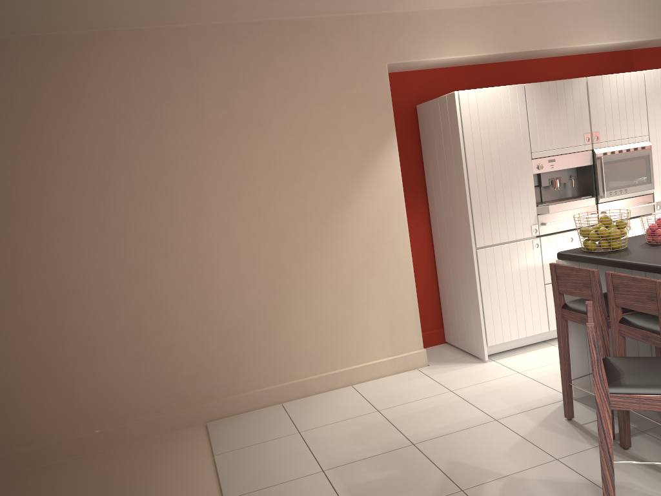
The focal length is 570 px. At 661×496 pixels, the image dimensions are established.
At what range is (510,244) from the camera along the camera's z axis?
4.83 metres

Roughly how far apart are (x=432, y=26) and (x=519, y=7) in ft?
2.88

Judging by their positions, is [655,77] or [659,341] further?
[655,77]

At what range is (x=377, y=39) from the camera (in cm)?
467

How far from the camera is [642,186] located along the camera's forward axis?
516 centimetres

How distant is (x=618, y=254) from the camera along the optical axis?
11.4ft

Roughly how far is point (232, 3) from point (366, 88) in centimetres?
129

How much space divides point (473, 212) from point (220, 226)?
205 centimetres

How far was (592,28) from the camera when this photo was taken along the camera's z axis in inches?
207

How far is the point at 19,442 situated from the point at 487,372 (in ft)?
11.7

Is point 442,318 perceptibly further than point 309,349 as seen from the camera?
Yes

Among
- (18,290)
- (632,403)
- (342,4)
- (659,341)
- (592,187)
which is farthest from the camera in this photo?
(592,187)

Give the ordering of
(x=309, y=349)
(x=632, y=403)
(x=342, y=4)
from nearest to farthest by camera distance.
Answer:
(x=632, y=403), (x=342, y=4), (x=309, y=349)

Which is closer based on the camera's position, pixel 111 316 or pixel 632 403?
pixel 632 403

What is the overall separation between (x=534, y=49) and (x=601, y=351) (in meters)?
3.41

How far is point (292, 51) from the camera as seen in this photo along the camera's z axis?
448 cm

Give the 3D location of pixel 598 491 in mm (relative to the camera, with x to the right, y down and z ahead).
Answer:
(1347, 1240, 2881)

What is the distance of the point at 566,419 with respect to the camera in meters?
3.67

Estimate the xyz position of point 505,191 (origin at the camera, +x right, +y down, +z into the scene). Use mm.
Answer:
(1464, -444, 4781)

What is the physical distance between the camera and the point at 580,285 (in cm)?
333

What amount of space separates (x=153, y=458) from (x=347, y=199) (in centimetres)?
243

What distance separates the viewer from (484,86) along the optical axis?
5.47 metres

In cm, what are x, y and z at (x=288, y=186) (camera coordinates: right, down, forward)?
(-34, -46, 455)
